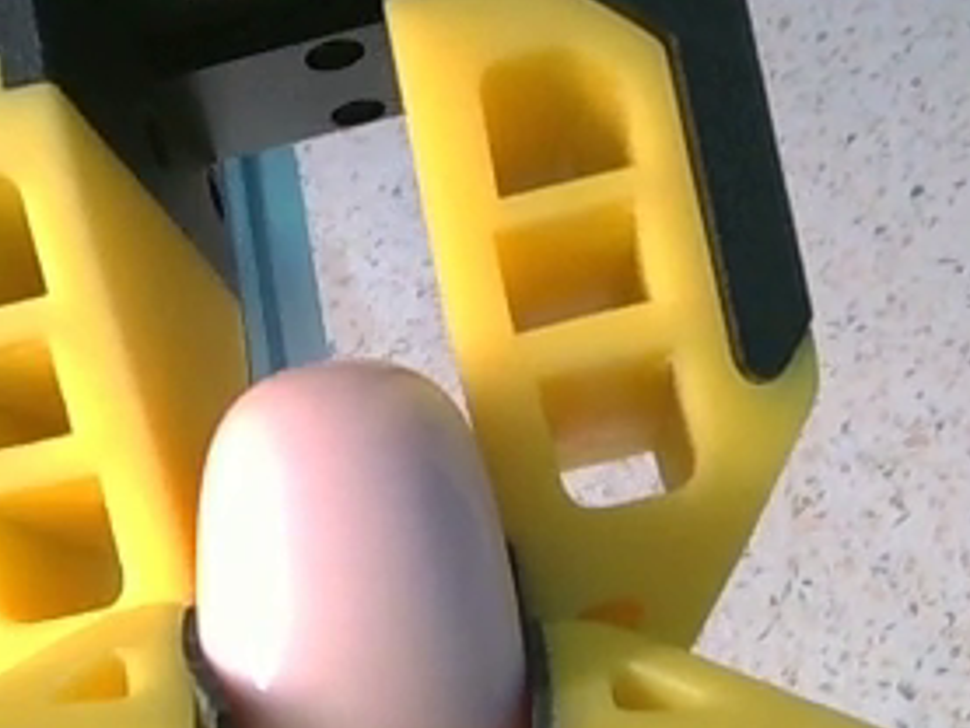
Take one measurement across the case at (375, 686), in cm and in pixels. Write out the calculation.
Actual size: about 1.8 cm
Opposite edges: (208, 686), (527, 686)
Size in pixels = 527 - 208 = 319 px
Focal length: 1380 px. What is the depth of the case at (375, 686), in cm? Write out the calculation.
Distance = focal length * actual size / size in pixels = 1380 * 1.8 / 319 = 7.8 cm
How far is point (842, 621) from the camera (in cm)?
34.8
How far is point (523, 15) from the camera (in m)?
0.099
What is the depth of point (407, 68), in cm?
10.0
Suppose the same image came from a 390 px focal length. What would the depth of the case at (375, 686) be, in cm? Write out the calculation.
Distance = focal length * actual size / size in pixels = 390 * 1.8 / 319 = 2.2 cm
